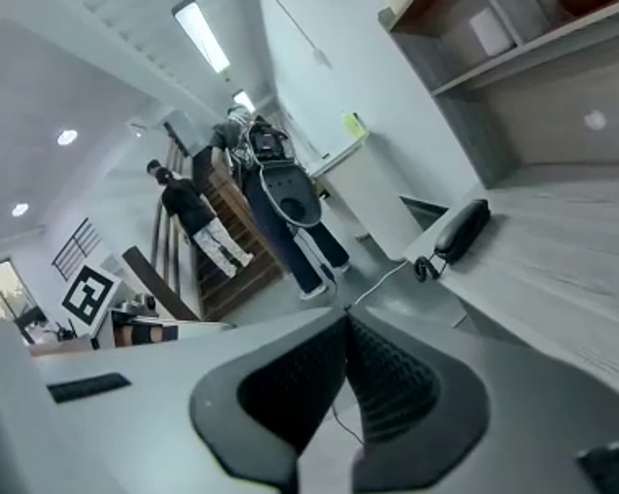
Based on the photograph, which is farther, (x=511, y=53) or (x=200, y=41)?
(x=200, y=41)

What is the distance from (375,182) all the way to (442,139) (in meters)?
0.484

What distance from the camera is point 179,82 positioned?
8.297 ft

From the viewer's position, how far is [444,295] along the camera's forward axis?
1021mm

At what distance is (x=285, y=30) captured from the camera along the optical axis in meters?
1.507

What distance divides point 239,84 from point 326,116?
2.306m

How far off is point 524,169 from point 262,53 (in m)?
3.404

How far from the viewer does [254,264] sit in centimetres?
307.0

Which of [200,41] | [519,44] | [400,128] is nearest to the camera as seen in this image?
[519,44]

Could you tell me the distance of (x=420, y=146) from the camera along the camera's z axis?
44.65 inches

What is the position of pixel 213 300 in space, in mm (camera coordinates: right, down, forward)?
(-1253, 715, 3292)

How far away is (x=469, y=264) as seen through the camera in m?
0.479

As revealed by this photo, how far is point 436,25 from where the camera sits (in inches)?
17.12

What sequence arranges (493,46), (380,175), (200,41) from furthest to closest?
1. (200,41)
2. (380,175)
3. (493,46)

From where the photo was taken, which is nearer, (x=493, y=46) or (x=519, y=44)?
(x=519, y=44)

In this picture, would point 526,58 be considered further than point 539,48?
Yes

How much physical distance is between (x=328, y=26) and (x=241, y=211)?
183.4 centimetres

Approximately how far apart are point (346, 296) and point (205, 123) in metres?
3.840

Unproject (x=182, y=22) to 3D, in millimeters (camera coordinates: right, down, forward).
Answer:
(-1024, -1550, 1284)

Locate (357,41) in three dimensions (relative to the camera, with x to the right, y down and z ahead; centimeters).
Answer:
(19.6, -95.2, 88.6)

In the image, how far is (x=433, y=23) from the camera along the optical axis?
43.7 cm

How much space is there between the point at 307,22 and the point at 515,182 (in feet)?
4.902

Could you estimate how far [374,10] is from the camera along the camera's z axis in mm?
636
